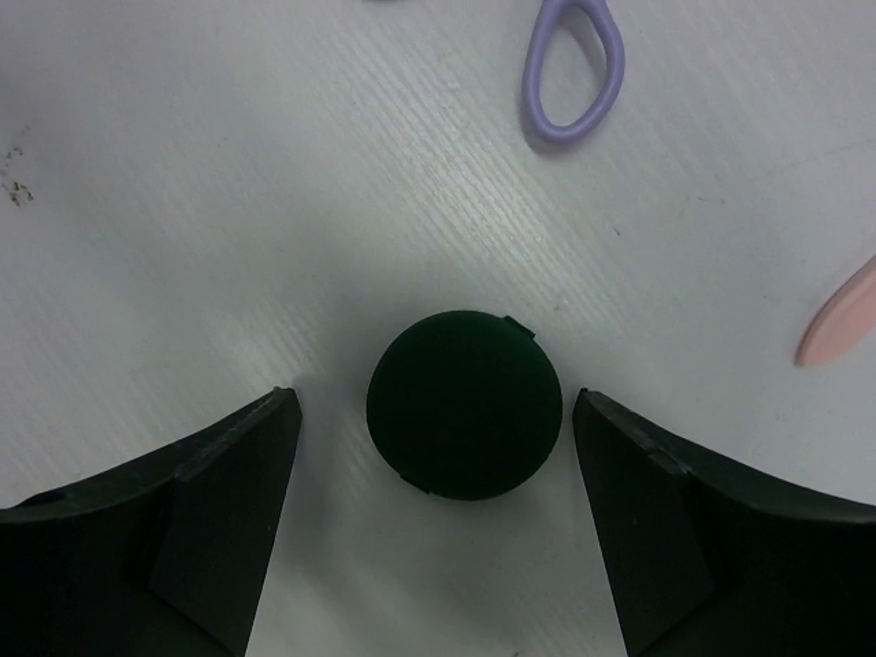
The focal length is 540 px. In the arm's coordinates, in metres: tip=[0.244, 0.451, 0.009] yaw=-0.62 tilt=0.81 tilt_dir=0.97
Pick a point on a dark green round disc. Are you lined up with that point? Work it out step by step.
Dark green round disc: pixel (467, 405)
Spot straight below the gripper: (433, 401)
Gap right in the picture ≈ 0.010 m
Gap up in the picture ≈ 0.000 m
Picture right, in the arm's axes = (cos(yaw), sin(yaw)) = (cos(-0.62), sin(-0.62)) = (0.814, -0.581)
Picture up, in the arm's axes = (-sin(yaw), cos(yaw)) = (0.581, 0.814)
Move = gap right × picture right + gap up × picture up = 0.010 × (0.814, -0.581) + 0.000 × (0.581, 0.814) = (0.008, -0.006) m
Goal = tip + move = (0.244, 0.451) + (0.008, -0.006) = (0.252, 0.445) m
Distance to move = √(0.008² + (-0.006)²) = 0.010 m
Lined up (within 0.02 m)? 0.010 < 0.02, so yes
